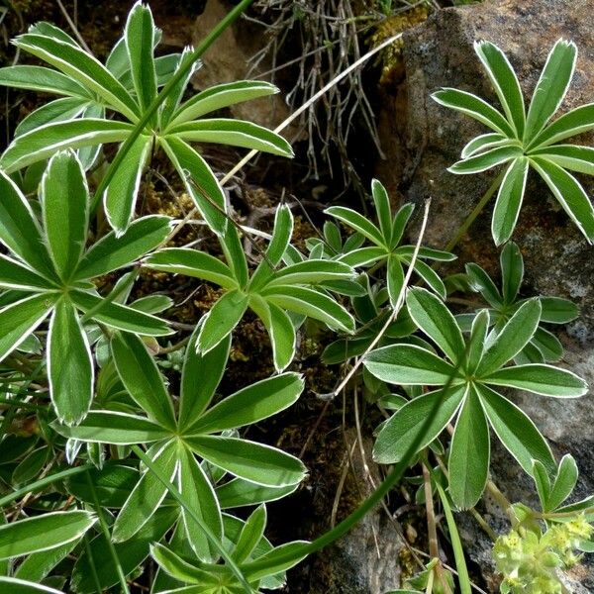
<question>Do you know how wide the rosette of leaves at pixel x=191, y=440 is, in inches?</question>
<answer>About 1.8 inches, judging by the image.</answer>
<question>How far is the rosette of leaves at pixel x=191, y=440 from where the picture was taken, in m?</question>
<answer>Roughly 0.223 metres.</answer>
